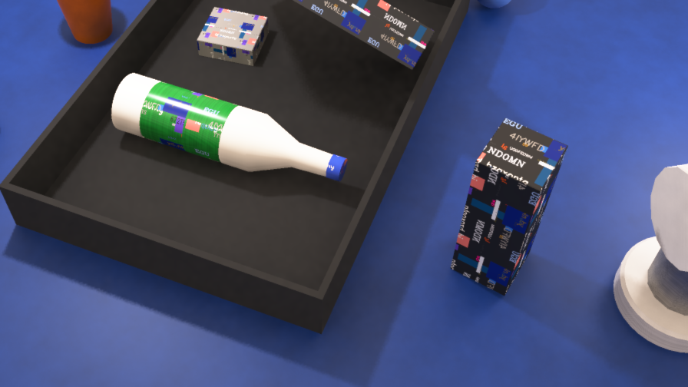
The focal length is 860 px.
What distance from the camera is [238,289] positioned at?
0.958 meters

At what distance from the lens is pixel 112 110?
3.559 ft

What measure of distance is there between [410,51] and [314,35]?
0.264 metres

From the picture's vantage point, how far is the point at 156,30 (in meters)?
1.217

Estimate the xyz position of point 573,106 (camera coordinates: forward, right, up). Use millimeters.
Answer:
(1196, 320, 121)

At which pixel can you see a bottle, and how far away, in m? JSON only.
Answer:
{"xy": [214, 129], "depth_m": 1.054}

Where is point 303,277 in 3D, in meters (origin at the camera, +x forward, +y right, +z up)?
(1.006, -0.047, -0.099)

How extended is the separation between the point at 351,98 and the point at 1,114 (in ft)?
1.546

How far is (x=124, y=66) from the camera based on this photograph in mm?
1163

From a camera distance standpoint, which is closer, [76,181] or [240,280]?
[240,280]

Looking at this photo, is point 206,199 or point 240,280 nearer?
point 240,280

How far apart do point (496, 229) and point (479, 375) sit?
162 mm

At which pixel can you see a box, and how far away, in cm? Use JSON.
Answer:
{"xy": [233, 36], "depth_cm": 121.3}

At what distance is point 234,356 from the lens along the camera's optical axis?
945mm

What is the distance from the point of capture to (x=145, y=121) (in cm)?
107.6

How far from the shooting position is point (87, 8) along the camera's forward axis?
3.876 feet

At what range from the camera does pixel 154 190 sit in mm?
1079

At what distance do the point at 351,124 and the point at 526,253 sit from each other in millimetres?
302

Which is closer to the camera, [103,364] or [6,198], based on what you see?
[103,364]
